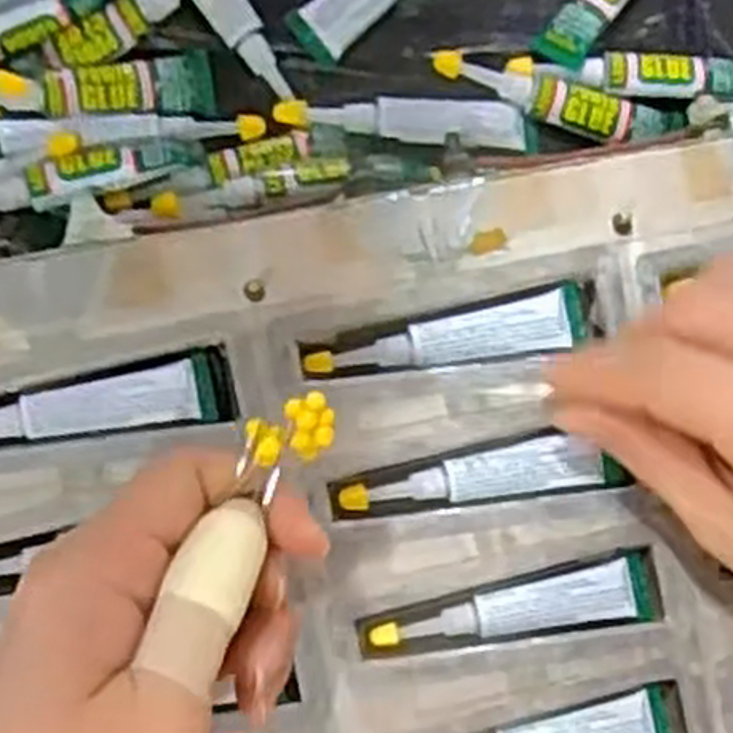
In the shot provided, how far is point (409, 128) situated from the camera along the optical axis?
1.291 ft

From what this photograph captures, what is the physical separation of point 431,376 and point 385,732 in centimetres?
10.5

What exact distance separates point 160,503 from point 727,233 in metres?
0.193

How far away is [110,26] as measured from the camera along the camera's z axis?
0.389 metres

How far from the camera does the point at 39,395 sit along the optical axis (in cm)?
34.6

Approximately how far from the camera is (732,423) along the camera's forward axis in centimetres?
28.6

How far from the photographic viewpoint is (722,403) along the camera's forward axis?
11.26 inches

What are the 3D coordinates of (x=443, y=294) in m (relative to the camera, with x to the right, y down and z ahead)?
(0.023, -0.020, 0.358)

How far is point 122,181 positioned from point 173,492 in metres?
0.130

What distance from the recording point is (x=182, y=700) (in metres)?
0.252

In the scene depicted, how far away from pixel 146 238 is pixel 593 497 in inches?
5.93

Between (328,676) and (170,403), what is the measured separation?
0.091m

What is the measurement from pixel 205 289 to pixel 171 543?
0.098 m

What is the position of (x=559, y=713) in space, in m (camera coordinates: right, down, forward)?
(0.057, 0.103, 0.340)

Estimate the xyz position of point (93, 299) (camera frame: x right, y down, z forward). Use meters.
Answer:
(-0.077, -0.018, 0.353)

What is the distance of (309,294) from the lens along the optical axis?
0.355 m

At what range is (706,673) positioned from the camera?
0.343 m

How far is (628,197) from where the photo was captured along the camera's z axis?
1.195 feet
